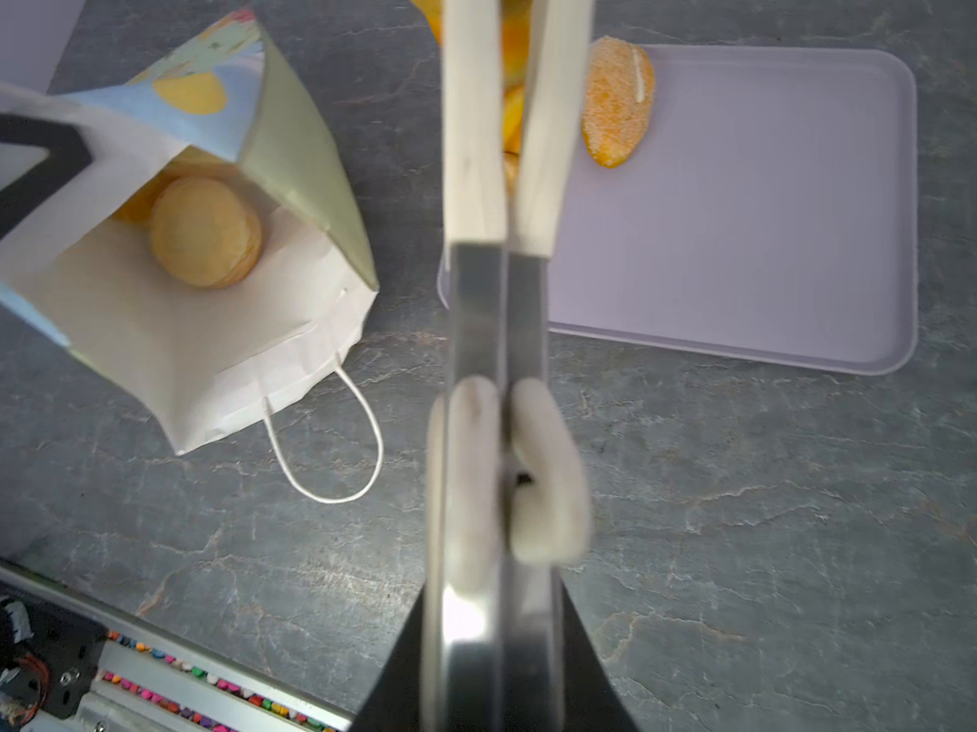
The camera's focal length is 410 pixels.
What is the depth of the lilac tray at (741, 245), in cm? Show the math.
Actual size ≈ 27.1 cm
Edges: (731, 356), (740, 47)
Apparent size = √((740 - 731)² + (356 - 47)²) = 309 px
Distance from the camera = focal length · actual size / apparent size = 410 · 27.1 / 309 = 36.0 cm
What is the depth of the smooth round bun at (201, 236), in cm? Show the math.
Actual size ≈ 8.8 cm
Edges: (169, 272), (238, 196)
Apparent size = √((238 - 169)² + (272 - 196)²) = 103 px
Distance from the camera = focal length · actual size / apparent size = 410 · 8.8 / 103 = 35.0 cm
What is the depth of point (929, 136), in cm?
34.8
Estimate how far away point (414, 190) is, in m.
0.414
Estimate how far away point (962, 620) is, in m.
0.287
